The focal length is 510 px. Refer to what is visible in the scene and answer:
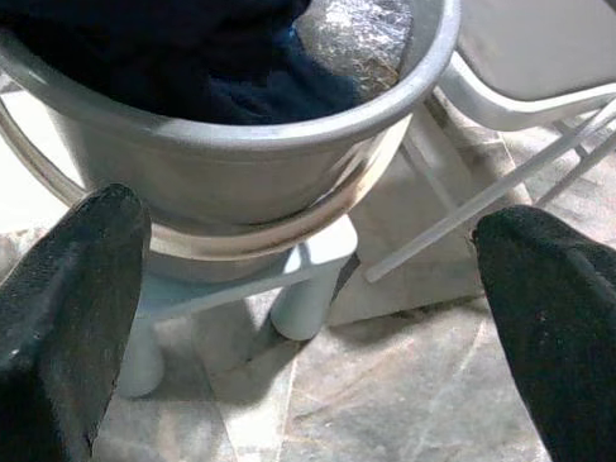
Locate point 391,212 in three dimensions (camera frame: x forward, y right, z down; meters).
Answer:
(1.010, 0.159, -0.037)

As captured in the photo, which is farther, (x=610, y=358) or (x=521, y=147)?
(x=521, y=147)

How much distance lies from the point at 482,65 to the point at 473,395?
1.804 ft

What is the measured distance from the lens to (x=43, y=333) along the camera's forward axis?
5.8 cm

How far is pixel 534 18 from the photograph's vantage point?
2.215 feet

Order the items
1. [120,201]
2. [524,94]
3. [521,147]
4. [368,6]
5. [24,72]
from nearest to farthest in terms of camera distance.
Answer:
[120,201]
[24,72]
[368,6]
[524,94]
[521,147]

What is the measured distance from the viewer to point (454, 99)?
2.002ft

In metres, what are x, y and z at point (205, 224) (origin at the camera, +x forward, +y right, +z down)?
(0.375, -0.076, -0.005)

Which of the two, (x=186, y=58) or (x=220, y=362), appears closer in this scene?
(x=186, y=58)

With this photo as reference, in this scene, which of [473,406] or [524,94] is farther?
[473,406]

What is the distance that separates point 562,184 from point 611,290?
3.384 ft

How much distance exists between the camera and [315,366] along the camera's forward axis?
0.844m

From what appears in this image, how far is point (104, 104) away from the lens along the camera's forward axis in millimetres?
243

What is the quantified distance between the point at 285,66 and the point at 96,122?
125 mm

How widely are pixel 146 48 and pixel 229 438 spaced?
65.9 cm

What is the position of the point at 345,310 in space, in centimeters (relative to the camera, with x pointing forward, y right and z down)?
(89.9, 6.3, 13.7)

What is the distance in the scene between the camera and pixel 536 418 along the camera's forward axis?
0.283ft

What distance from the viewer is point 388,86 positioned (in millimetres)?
380

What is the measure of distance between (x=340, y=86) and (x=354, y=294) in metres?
0.614

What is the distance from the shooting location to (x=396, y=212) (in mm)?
1013

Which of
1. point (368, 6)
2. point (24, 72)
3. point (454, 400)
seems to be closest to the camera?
point (24, 72)

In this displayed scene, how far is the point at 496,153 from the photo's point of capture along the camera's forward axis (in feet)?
3.740

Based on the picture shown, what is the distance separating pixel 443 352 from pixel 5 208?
786 millimetres
